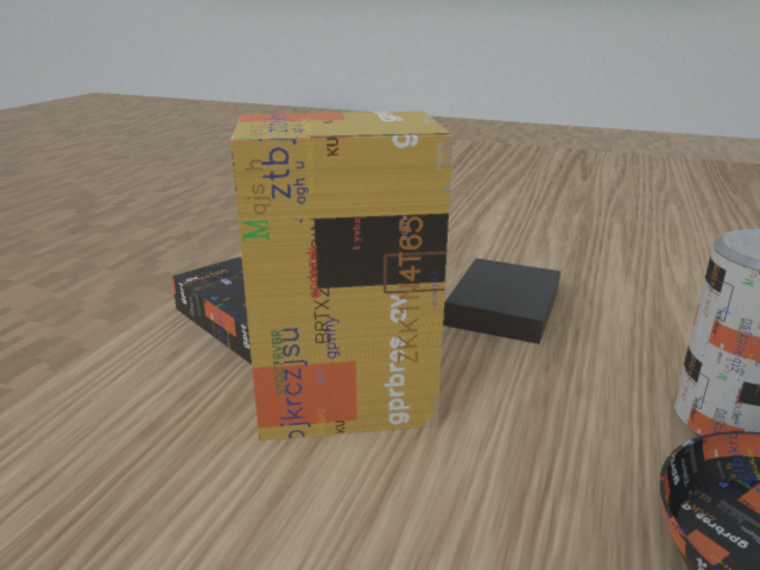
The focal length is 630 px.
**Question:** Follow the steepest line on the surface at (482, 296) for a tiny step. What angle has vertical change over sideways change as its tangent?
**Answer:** About 0 deg.

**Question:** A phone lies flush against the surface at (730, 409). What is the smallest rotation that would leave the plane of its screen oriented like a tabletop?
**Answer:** About 90 deg.

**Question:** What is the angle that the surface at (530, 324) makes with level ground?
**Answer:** About 89 deg.

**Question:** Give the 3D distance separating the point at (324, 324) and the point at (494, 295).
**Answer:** About 20.9cm.

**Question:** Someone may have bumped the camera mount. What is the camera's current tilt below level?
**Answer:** About 25 deg.

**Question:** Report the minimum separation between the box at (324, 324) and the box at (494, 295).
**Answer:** About 6.7cm.

